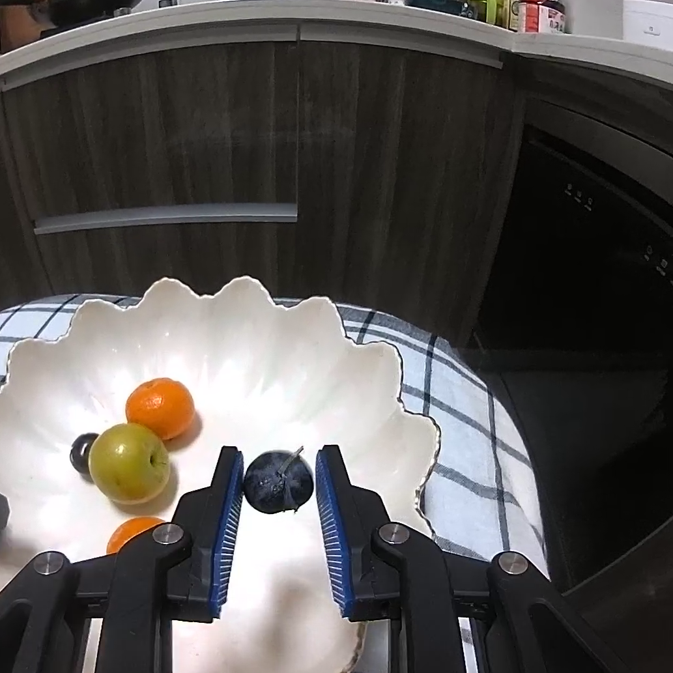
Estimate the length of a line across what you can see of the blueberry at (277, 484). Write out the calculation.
Physical size: about 1.9 cm
Edge pixels: (272, 450), (282, 511)
Size in the image = sqrt((282 - 272)^2 + (511 - 450)^2) = 62 px
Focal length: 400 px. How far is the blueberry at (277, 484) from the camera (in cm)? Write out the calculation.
Depth = focal length * physical size / size in the image = 400 * 1.9 / 62 = 12.3 cm
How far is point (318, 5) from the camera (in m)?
0.451
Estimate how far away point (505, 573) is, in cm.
5.8
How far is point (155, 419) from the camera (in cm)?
23.9
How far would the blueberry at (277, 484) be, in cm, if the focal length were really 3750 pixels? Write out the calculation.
Depth = focal length * physical size / size in the image = 3750 * 1.9 / 62 = 114.9 cm
